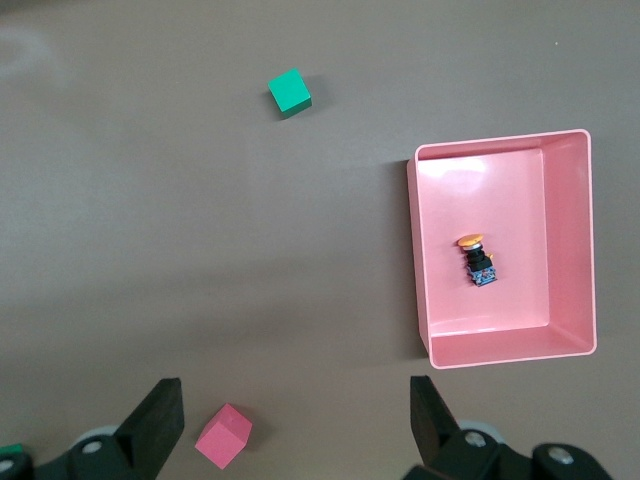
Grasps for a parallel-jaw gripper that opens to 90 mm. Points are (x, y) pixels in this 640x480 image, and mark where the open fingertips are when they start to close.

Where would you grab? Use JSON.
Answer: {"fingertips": [[459, 266], [490, 254]]}

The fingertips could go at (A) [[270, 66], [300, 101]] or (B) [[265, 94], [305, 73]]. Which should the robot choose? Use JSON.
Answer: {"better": "B", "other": "finger_hits_object"}

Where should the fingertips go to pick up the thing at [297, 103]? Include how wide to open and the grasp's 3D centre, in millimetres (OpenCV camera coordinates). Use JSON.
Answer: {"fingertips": [[271, 106], [310, 85]], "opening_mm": 68, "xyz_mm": [-48, -224, 594]}

